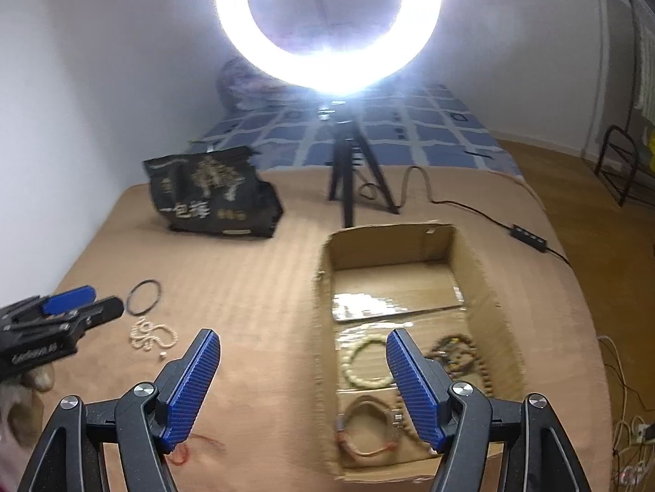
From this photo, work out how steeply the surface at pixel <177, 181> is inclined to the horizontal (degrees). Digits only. 80
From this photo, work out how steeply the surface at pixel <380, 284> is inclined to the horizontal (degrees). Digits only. 1
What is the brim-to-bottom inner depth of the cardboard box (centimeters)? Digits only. 5.6
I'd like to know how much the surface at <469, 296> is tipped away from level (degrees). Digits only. 79
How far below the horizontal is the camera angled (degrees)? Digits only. 43
